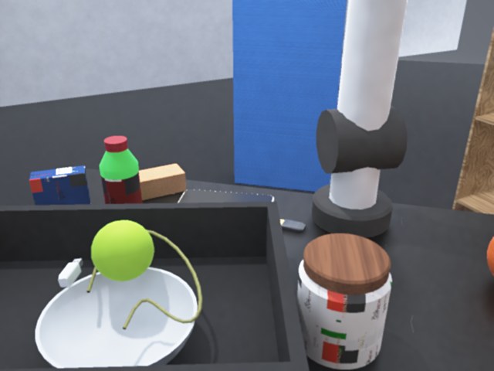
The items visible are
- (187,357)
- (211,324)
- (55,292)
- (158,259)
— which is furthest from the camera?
(158,259)

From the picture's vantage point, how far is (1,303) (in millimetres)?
505

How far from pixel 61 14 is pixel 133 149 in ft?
4.424

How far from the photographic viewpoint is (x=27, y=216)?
1.793ft

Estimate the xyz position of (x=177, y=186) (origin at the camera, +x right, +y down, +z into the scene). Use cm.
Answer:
(-11.1, 0.2, 74.1)

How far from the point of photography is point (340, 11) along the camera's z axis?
1.715 metres

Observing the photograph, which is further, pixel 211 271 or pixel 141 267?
pixel 211 271

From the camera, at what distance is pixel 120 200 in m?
0.642

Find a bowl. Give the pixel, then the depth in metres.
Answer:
(103, 314), 0.476 metres

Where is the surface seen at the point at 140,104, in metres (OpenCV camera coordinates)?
(-0.750, -0.570, 3.267)

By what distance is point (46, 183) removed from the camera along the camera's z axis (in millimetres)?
621

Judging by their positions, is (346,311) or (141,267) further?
(141,267)

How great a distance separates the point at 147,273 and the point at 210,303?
7.7 centimetres

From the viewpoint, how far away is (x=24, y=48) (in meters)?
3.148

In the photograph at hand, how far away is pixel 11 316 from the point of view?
0.487 metres

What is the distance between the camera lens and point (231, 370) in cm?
33.4

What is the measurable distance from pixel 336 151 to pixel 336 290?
0.232 metres

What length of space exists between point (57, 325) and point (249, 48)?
62.38 inches

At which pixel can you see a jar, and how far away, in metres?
(343, 300), 0.389 metres
